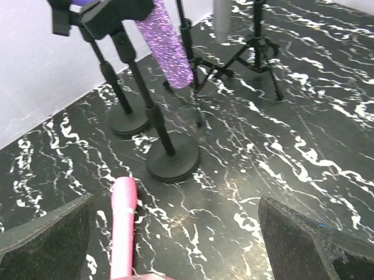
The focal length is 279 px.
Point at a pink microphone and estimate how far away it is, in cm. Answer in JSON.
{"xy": [123, 223], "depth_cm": 46.1}
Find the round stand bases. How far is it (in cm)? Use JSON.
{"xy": [172, 161], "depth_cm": 52.5}
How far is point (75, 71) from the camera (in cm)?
67.2
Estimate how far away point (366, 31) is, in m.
0.617
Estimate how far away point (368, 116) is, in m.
0.504
